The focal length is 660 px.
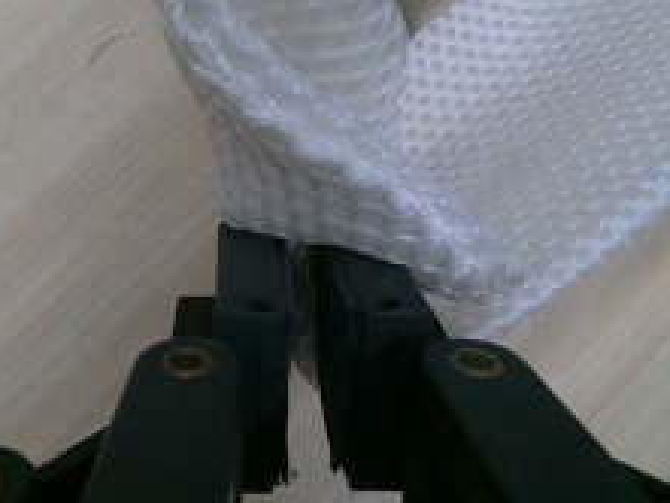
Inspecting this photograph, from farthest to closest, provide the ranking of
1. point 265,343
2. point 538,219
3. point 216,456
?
point 538,219
point 265,343
point 216,456

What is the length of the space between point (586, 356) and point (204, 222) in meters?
0.088

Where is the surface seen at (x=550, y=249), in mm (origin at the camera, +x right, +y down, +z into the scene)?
(43, 0, 140)

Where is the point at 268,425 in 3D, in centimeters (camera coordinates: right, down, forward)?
(-0.8, 2.2, 8.1)

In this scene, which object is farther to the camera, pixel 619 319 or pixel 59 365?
pixel 619 319

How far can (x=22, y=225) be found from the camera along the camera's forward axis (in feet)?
0.402

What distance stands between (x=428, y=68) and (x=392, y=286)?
0.075 meters

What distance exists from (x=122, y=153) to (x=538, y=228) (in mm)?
87

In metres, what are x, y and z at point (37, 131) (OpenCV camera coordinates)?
(-0.060, -0.024, 0.127)

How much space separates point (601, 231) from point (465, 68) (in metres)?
0.046

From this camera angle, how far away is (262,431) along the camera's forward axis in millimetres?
81

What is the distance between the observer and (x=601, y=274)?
0.514 feet

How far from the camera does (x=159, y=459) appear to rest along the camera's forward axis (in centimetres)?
5.8

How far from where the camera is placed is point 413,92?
145mm

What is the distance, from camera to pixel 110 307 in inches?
4.90

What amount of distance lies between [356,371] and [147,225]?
66 mm

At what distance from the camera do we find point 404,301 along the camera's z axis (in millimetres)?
85

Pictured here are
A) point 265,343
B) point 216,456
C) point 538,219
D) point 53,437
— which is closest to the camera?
point 216,456

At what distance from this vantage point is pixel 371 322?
8.1cm

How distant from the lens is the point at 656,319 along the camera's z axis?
15.8 cm

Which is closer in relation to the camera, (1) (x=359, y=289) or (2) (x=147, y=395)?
(2) (x=147, y=395)

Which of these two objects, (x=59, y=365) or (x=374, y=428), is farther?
(x=59, y=365)
